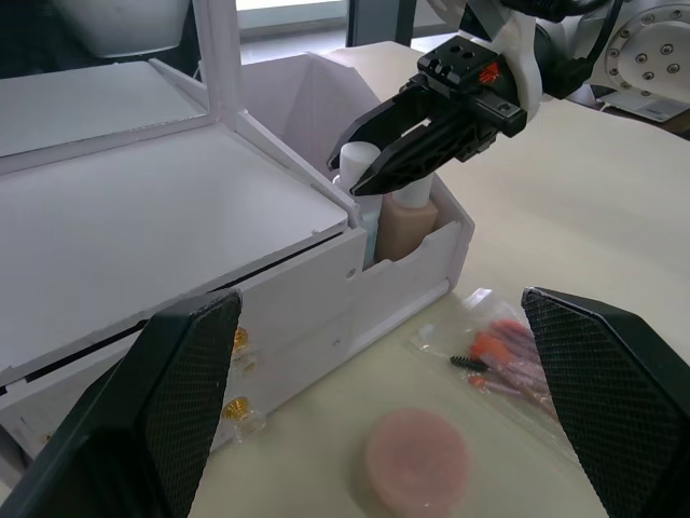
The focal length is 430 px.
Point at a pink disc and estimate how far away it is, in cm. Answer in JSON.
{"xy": [415, 450], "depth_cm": 22.8}
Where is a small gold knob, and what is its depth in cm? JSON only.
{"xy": [238, 409], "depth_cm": 21.0}
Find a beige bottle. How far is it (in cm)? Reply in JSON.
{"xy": [408, 210], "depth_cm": 27.9}
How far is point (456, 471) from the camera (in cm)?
22.1
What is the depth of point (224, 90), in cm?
24.0
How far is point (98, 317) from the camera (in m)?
0.142
